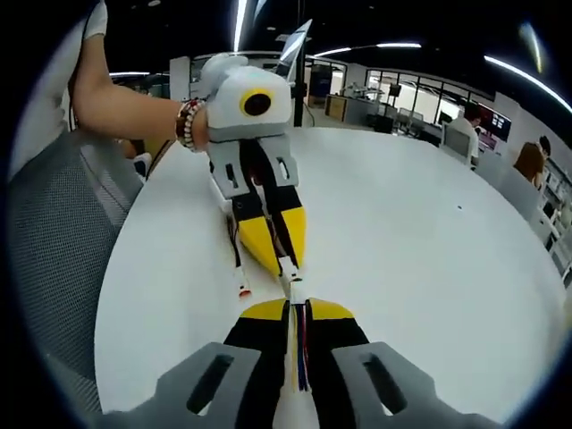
[request] Estimate the distance from the camera to the surface at (198, 163).
[reply] 13.2 inches.
[request] In this picture, how far from the camera is the surface at (384, 158)?
[reply] 16.9 inches.
[request] Pick the nearer of the surface at (429, 192) and the surface at (367, 144).
[reply] The surface at (429, 192).
[request] What's the z-distance of the surface at (315, 269) from the camera?
[reply] 6.6 inches.
[request] How long would a straight line from the surface at (384, 158) to the surface at (198, 163) be?
[reply] 17.2 inches.
[request] What's the depth of the surface at (320, 262) in this frame?
[reply] 6.9 inches.
[request] From the viewpoint of this shot, is the surface at (443, 307) under 2 inches away?
[reply] No.
